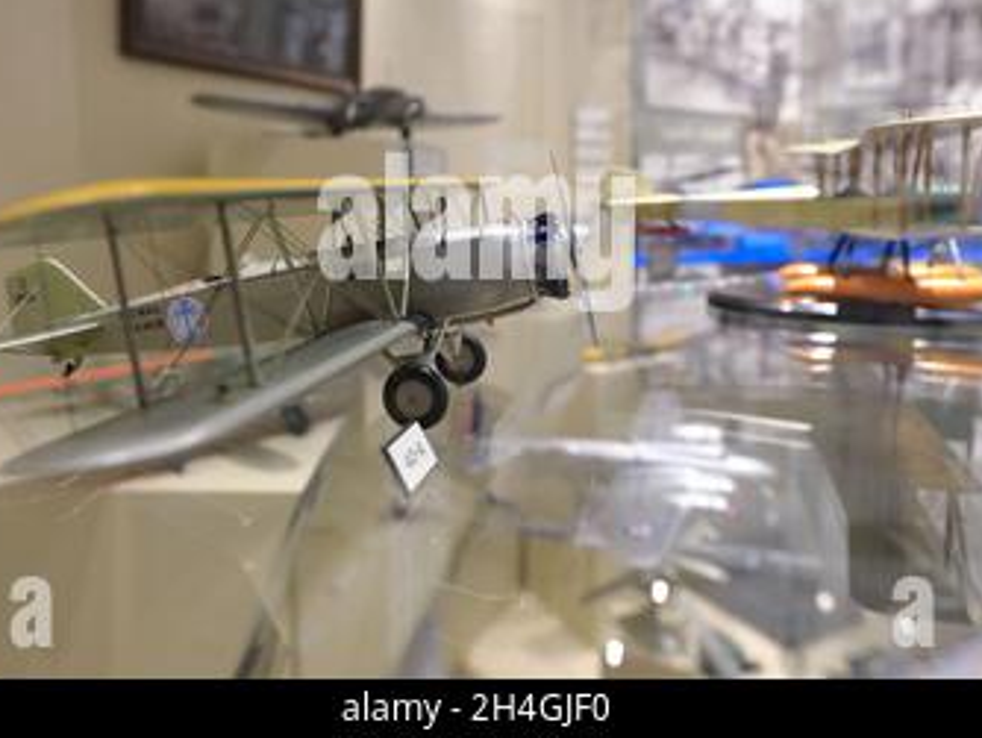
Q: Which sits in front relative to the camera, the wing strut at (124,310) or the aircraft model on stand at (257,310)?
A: The wing strut, it seems.
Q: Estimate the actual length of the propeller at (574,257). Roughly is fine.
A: Roughly 0.07 meters at its longest.
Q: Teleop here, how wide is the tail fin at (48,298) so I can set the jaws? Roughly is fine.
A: My estimate is 0.03 meters.
